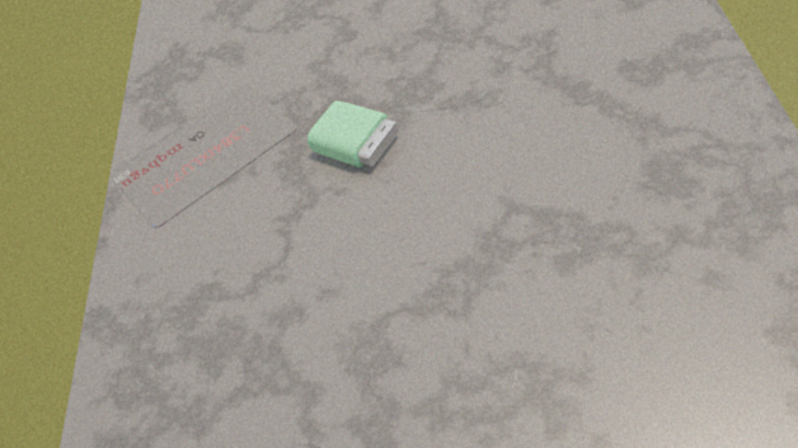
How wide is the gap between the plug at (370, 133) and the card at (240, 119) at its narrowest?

19 mm

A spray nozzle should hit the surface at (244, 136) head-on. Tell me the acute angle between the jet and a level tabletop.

90°

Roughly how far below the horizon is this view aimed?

50°

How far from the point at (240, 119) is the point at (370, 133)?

82 mm

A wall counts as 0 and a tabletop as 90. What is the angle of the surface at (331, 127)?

90°

